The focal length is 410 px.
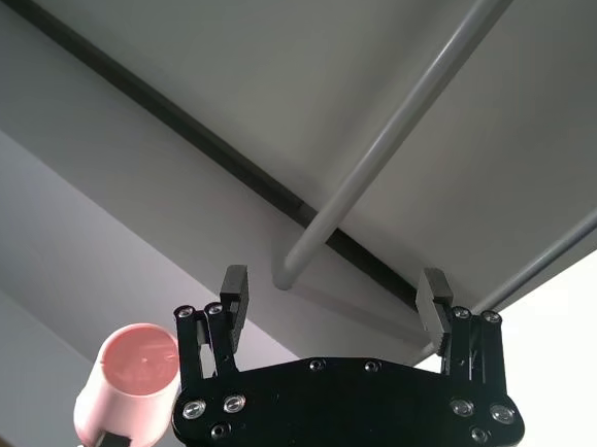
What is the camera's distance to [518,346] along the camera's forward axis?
39.4 cm

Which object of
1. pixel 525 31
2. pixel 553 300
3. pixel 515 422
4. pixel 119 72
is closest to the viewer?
pixel 515 422

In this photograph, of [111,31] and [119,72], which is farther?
[119,72]

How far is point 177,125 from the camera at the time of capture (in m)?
1.156

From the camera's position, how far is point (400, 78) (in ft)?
2.799

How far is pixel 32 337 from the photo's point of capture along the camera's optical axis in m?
1.091

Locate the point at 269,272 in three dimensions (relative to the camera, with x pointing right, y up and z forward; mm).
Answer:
(-65, -111, 919)

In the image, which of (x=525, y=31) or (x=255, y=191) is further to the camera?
(x=255, y=191)

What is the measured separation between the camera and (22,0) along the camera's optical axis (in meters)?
1.126

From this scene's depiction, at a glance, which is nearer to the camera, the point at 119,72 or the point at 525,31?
the point at 525,31

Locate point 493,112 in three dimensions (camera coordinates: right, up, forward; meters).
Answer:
(0.389, 0.221, 0.801)

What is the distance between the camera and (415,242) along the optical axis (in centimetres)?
98.8

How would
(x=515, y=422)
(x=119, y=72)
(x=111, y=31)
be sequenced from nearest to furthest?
(x=515, y=422) < (x=111, y=31) < (x=119, y=72)

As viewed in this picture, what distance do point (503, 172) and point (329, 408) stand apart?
86.6 cm

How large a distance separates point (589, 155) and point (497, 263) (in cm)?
29.4

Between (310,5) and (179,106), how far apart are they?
443 millimetres

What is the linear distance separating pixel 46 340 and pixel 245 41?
3.088ft

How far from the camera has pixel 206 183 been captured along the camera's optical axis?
3.373 ft

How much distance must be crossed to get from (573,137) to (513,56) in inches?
7.76

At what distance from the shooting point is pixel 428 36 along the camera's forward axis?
0.800 m

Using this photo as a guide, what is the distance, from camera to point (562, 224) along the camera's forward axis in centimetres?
84.5

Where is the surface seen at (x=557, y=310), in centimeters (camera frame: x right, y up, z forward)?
(24.6, -8.3, 37.7)

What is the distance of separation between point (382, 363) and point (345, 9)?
867 millimetres
